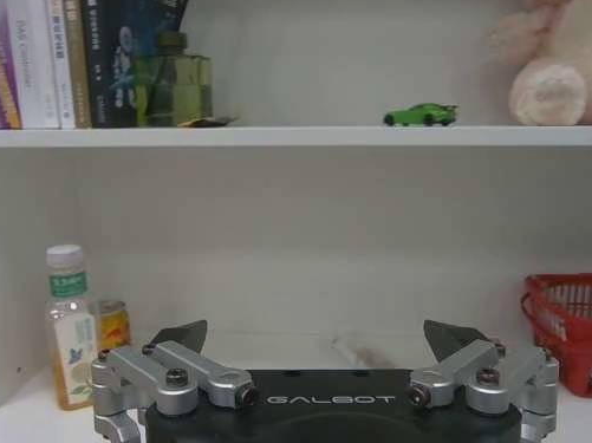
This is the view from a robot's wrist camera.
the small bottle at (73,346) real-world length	8 inches
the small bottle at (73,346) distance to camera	22 inches
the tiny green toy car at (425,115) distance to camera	19 inches
